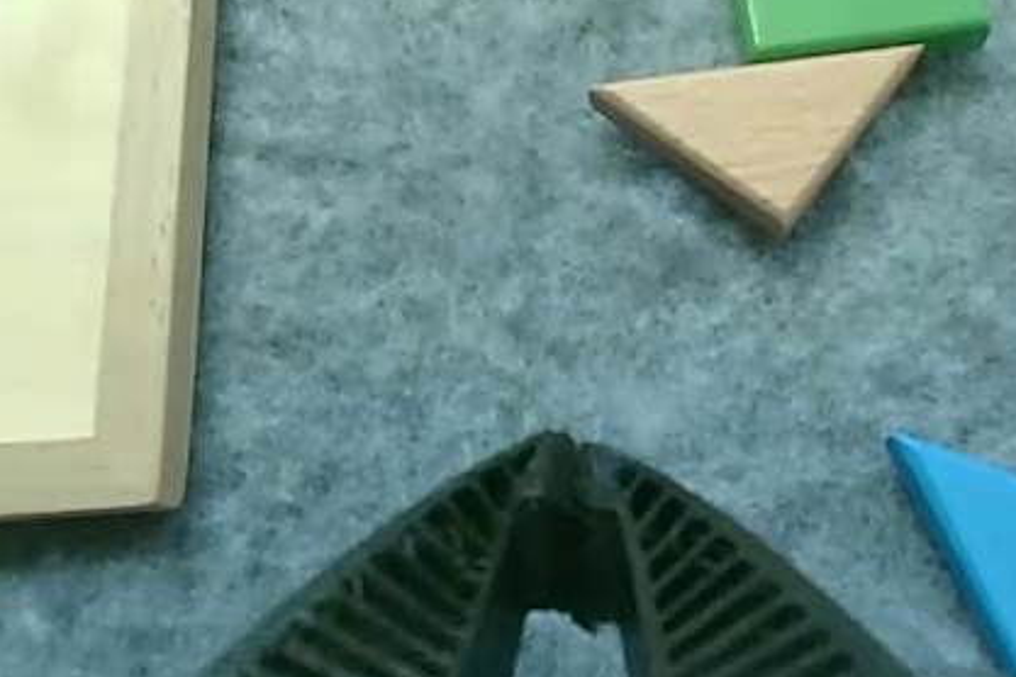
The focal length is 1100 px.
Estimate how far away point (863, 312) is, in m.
0.16
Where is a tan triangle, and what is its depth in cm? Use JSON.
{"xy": [758, 135], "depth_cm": 15.4}
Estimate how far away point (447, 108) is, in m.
0.17
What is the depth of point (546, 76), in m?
0.17
